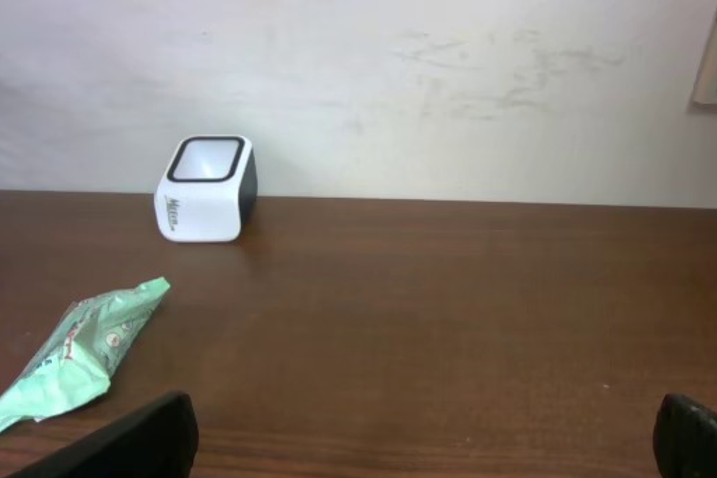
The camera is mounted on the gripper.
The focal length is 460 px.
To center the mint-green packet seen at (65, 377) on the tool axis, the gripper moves 23.1 centimetres to the left and 12.4 centimetres down.
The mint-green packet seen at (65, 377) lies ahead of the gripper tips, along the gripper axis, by 15.7 centimetres.
